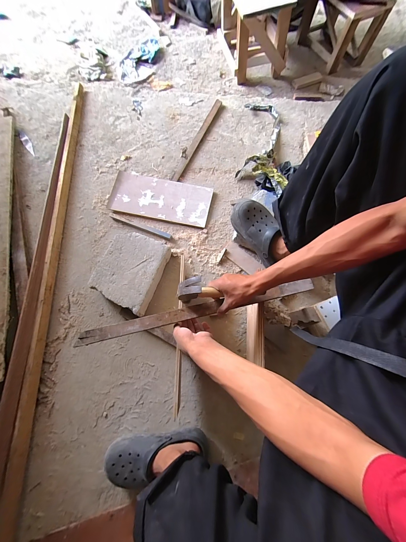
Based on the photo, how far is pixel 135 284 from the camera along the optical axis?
677 millimetres

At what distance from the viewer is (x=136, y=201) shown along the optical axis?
0.828 meters

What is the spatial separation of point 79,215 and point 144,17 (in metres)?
1.328

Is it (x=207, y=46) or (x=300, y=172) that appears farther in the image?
(x=207, y=46)

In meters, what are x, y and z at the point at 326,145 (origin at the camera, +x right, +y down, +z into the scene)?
(0.238, -0.242, 0.401)

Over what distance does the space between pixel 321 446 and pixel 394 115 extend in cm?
43.4

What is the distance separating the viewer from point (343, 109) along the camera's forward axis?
1.168ft

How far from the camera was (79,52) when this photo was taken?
1173 mm

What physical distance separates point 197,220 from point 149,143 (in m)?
0.452

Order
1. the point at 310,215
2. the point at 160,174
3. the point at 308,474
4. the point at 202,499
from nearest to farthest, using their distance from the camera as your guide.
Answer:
1. the point at 308,474
2. the point at 202,499
3. the point at 310,215
4. the point at 160,174

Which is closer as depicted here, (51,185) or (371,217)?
(371,217)

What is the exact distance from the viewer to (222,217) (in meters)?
0.820

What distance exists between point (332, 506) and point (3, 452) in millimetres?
822

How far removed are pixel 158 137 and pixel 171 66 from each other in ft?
1.793

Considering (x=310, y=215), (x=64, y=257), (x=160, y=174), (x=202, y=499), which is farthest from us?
(x=160, y=174)

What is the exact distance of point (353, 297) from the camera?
403 mm

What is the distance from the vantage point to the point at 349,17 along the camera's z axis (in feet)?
2.988

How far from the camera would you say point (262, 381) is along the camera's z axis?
0.318 meters

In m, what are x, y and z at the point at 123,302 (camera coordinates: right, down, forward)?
(-0.254, 0.099, 0.661)

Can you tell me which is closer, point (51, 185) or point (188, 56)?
point (51, 185)

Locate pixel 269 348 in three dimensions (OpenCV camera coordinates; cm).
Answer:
(21.3, 24.8, 67.1)

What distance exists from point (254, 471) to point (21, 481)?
654 mm

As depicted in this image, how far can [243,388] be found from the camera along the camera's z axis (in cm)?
32.5
